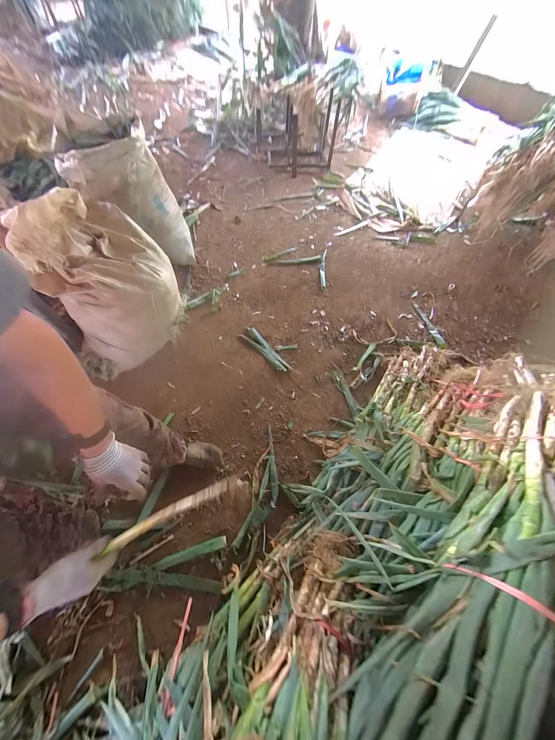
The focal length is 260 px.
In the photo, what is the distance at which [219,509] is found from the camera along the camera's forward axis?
1.07 metres

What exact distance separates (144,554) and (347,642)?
0.75m

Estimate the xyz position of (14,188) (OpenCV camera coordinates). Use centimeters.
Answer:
(-160.9, -111.0, 158.1)

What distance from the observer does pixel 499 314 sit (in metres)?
1.65

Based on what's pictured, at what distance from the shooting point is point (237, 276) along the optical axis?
1683 mm

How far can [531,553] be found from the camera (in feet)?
1.64

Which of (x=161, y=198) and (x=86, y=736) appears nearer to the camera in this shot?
(x=86, y=736)

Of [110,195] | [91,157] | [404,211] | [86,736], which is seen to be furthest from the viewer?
[404,211]

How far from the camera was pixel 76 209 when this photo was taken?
84.5 cm

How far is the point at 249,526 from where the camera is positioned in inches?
40.55

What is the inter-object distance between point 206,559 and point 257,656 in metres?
0.38

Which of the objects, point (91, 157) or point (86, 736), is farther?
point (91, 157)

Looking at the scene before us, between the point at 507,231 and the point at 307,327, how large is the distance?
1909 millimetres

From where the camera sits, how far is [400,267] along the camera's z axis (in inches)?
71.60

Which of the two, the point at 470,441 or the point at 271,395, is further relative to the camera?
the point at 271,395

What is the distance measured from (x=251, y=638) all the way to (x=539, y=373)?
4.110 feet

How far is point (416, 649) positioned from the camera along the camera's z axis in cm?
50.1

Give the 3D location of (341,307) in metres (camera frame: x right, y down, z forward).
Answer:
(0.397, -0.389, 1.613)

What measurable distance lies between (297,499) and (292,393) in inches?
19.21

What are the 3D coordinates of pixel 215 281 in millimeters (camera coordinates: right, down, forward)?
(-400, -574, 1669)

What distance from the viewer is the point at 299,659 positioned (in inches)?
25.64

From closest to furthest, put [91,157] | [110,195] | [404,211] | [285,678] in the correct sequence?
1. [285,678]
2. [91,157]
3. [110,195]
4. [404,211]

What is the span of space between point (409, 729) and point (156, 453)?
82.4cm
